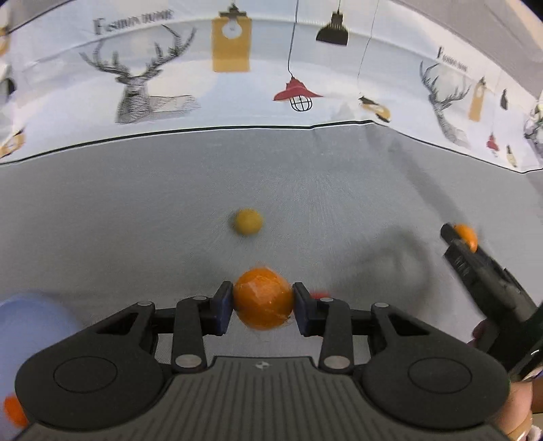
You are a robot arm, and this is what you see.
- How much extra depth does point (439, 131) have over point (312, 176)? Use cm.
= 11.5
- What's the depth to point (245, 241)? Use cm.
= 24.8
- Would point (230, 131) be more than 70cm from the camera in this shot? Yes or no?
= no
